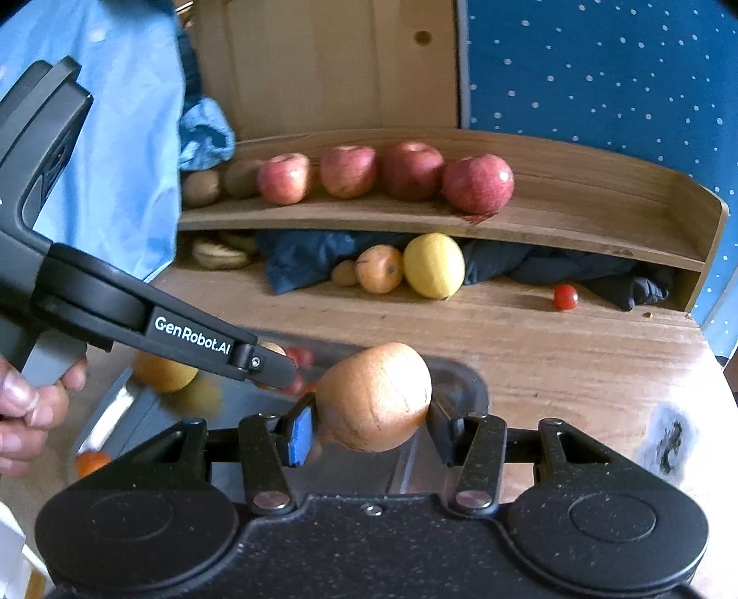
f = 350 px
[request] Given that the cherry tomato at (565, 294) won't move, must the yellow lemon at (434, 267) go left or right to reach it?
[reply] right
[request] Given the tan-orange round fruit at (380, 265), is the cherry tomato at (565, 294) left or right of it in the image?
[reply] right
[request] Can you confirm whether the tan-orange round fruit at (380, 265) is wider than 1.8 cm?
[reply] Yes
[request] Given a maximum jaw aperture of 3.6 cm, is the yellow lemon narrow enough to be grasped between the jaws?
[reply] No
